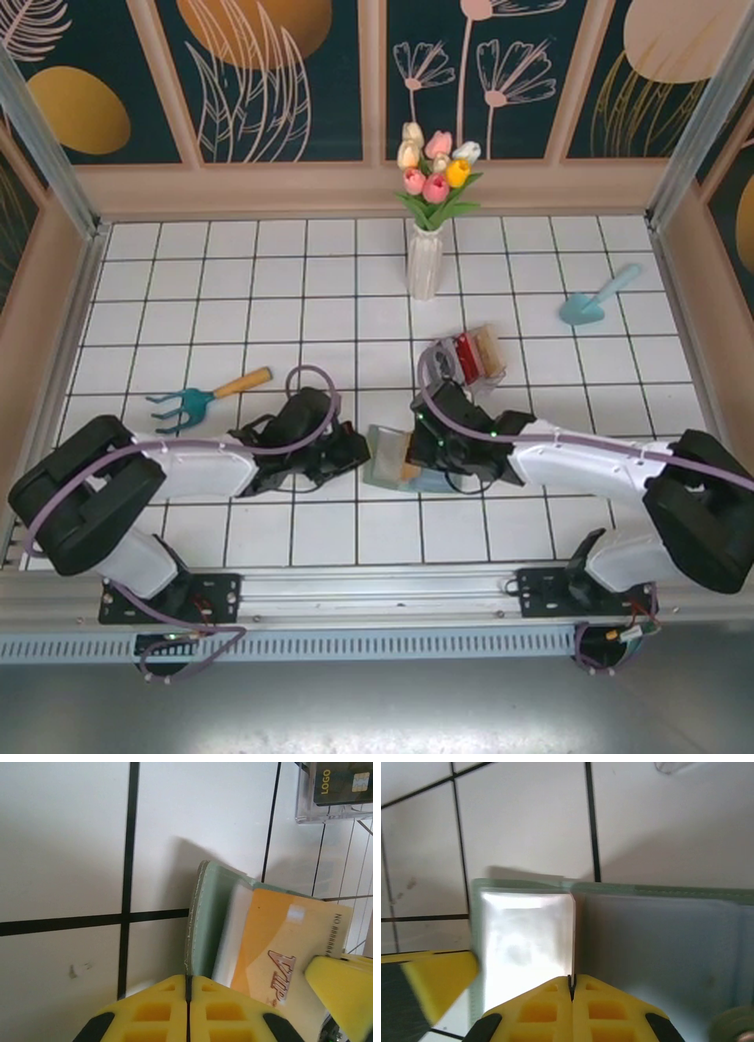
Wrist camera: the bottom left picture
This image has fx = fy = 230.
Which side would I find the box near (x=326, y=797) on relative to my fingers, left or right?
right
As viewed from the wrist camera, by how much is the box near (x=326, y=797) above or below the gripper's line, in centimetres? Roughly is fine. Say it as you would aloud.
seven centimetres up
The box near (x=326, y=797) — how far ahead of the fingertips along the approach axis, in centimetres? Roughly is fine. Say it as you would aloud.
eleven centimetres
